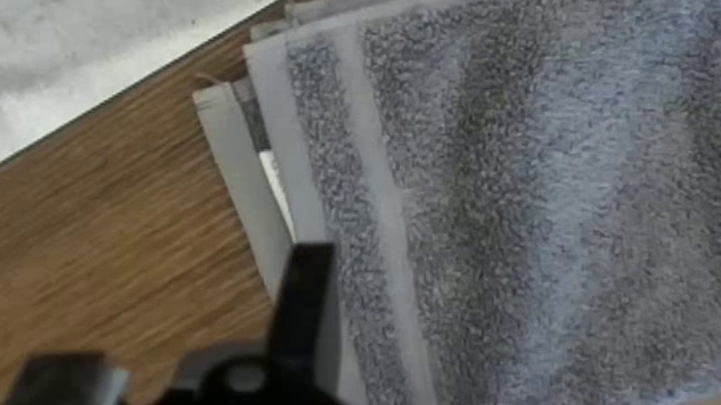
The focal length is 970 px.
Does the gap between the lens and the grey folded terry cloth at (x=560, y=195) exceed 9.1 in? yes
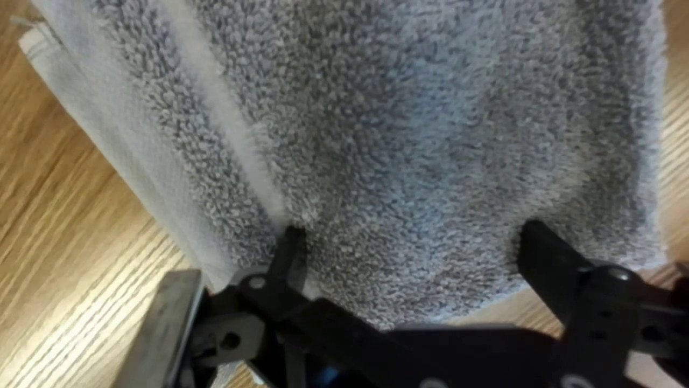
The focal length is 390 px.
Does the gap between the lens and the cloth at (x=408, y=124) exceed 2 in? yes
